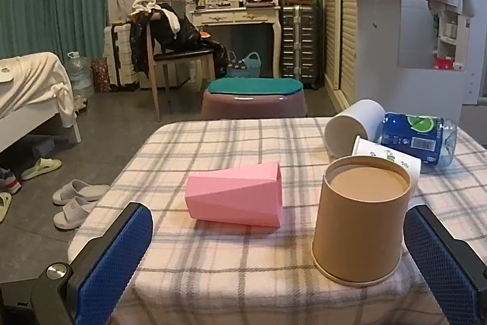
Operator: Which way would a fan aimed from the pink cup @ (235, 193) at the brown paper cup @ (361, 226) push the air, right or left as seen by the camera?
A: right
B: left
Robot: A
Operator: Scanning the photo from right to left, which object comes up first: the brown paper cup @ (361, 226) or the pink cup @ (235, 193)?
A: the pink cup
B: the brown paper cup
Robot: B
